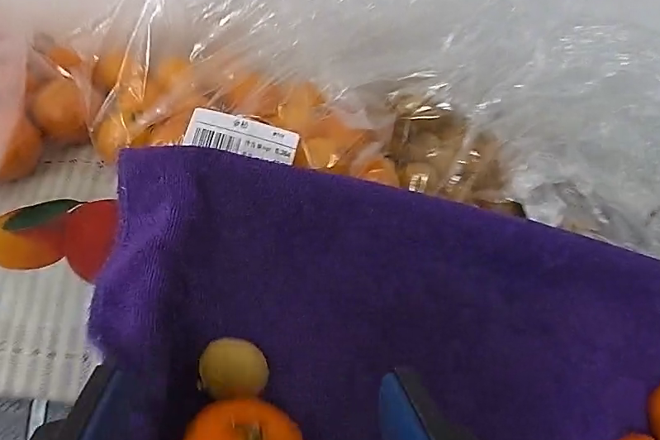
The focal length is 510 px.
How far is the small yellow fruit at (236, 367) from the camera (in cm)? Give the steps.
True span ~ 2.6 cm
Edges: (198, 370), (267, 366)
Span in the image = sqrt((267 - 198)**2 + (370 - 366)**2) = 69 px
Depth = focal length * true span / span in the image = 510 * 2.6 / 69 = 19.2 cm
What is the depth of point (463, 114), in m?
0.270
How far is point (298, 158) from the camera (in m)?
0.246
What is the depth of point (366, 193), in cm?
22.9
